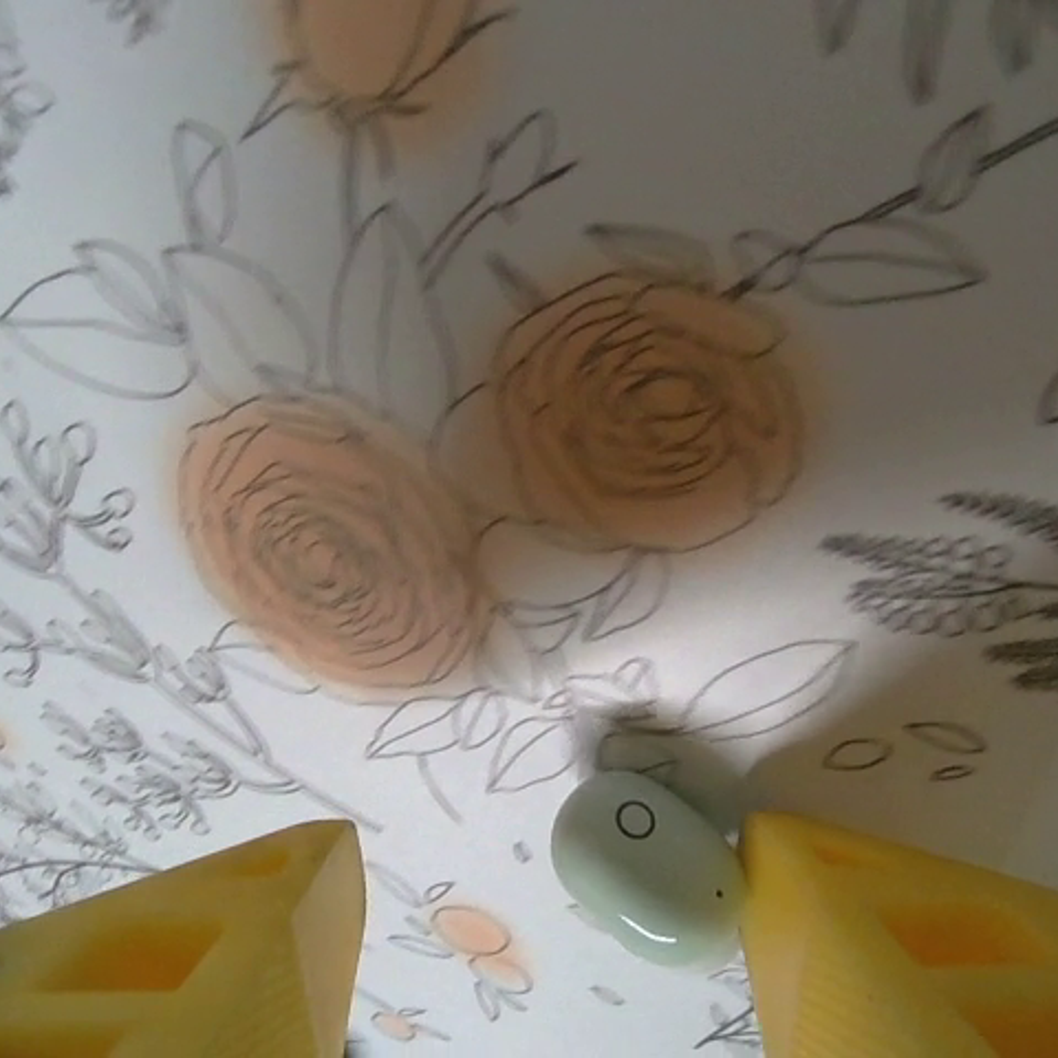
* **width of the mint earbud in scene:** 0.6 inches
